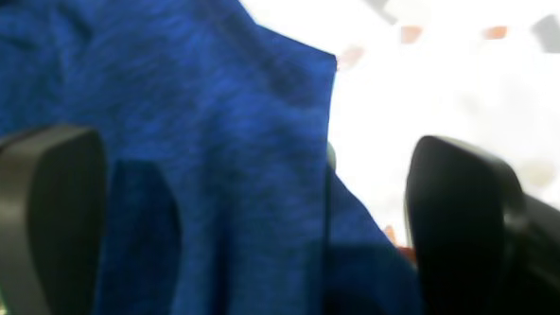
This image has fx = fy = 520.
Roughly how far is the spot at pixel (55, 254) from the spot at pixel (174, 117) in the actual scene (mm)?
60 mm
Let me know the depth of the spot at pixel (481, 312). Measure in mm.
77 mm
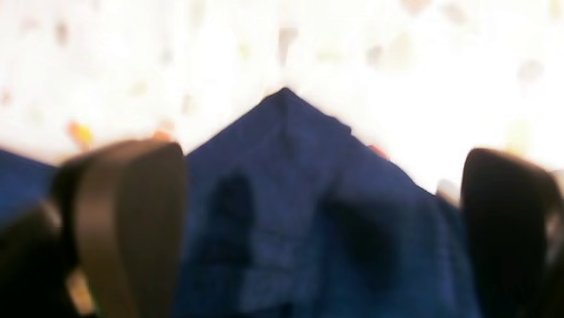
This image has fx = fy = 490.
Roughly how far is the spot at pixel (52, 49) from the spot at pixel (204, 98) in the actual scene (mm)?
66 mm
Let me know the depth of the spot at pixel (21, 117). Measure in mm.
205 mm
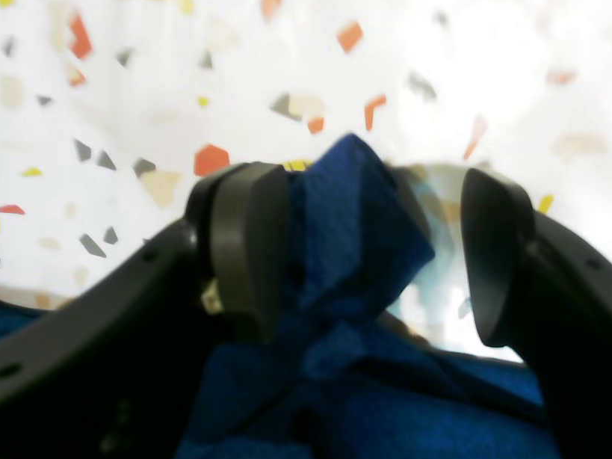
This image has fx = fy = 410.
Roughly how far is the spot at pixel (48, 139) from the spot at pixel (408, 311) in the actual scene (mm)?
149 mm
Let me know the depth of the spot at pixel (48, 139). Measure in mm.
171 mm
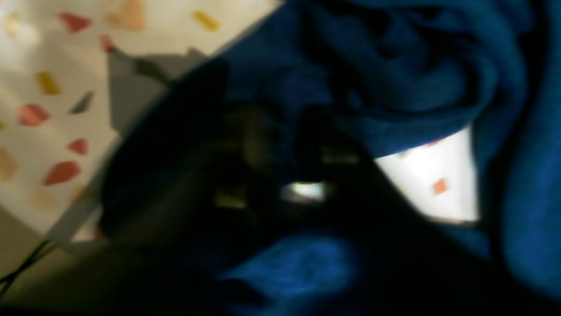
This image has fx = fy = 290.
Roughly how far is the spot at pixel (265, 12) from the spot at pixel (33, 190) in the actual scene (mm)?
108 mm
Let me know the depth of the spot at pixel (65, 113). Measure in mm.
106 mm
